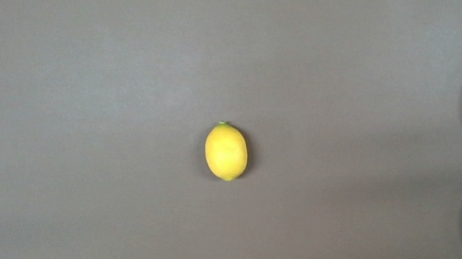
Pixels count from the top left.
At its longest, the whole lemon measures roughly 0.085 metres.
The true width of the whole lemon is 0.060 metres.
The whole lemon lies at roughly 0.528 metres from the camera.
